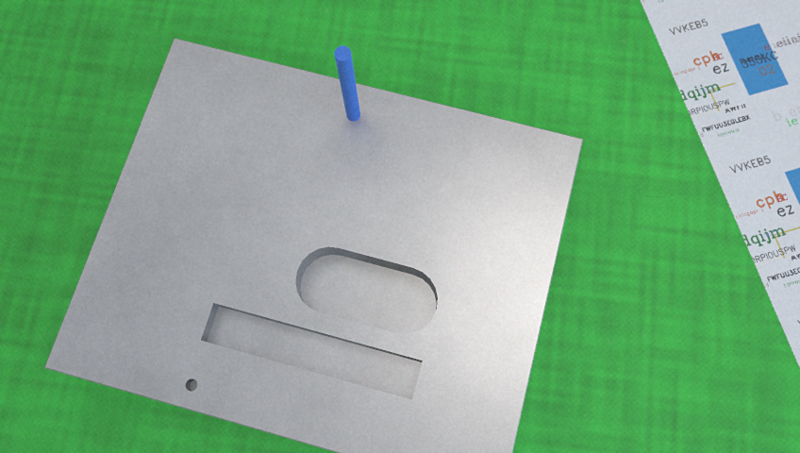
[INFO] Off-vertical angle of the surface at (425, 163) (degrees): 90°
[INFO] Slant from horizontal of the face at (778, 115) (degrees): 0°
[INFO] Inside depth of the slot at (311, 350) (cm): 1 cm
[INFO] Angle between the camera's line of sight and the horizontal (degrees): 75°
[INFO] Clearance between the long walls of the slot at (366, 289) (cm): 3 cm
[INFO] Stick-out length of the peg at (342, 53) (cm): 6 cm
